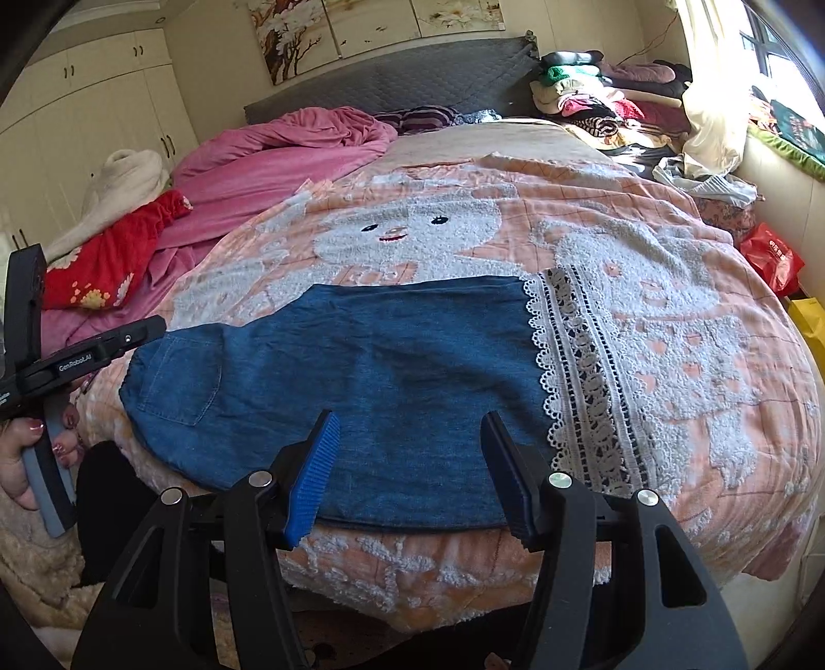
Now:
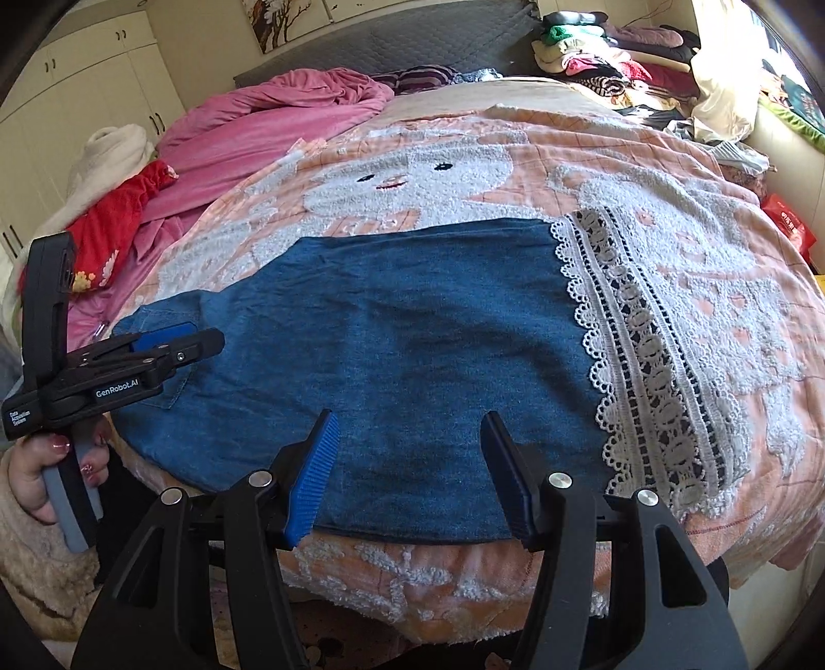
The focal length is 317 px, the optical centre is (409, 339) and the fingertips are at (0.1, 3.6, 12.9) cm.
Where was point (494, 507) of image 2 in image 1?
[468, 503]
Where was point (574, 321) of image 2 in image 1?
[535, 363]
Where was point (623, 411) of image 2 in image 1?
[569, 433]
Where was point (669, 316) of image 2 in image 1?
[613, 358]
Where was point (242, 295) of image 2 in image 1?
[261, 332]
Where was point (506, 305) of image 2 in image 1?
[482, 351]
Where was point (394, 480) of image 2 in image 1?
[391, 482]
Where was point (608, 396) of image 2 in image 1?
[557, 421]
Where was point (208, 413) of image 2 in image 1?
[231, 431]
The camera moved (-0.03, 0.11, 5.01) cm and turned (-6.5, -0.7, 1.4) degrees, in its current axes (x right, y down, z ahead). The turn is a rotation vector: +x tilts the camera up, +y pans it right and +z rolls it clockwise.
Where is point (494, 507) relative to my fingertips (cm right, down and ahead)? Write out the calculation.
Same point in image 1: (468, 503)
Lens distortion: large, but it mostly cancels out here
Without the rotation = (468, 503) rotated by (6.5, 0.7, -1.4) degrees = (472, 459)
Shift in y = 459 − 507 = -48 px
Pixels from centre = 459 − 339 = 120 px
Depth = (focal length × move down − pixels from centre × move ahead) ÷ shift = (317 × 0.11 − 120 × 5.01) ÷ (-48) = (34.87 − 601.2) ÷ (-48) = -566.33 ÷ (-48) = 11.8 cm
Right of the camera ≈ 3.6 cm
Down from the camera ≈ 7.2 cm
Offset = (right, down, depth) − fingertips = (3.6, 7.2, 11.8) − (0.1, 3.6, 12.9) = (3.5, 3.6, -1.1) cm
Would closing now pinch that exact spot? no
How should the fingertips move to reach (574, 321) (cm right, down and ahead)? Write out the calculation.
Same point in image 1: (535, 363)
Lens distortion: too large to triangulate
Depth ≈ 15.5 cm
Right of the camera ≈ 9.0 cm
Down from the camera ≈ -1.0 cm
Offset = (right, down, depth) − fingertips = (9.0, -1.0, 15.5) − (0.1, 3.6, 12.9) = (8.9, -4.6, 2.6) cm
Would closing now pinch that exact spot? no
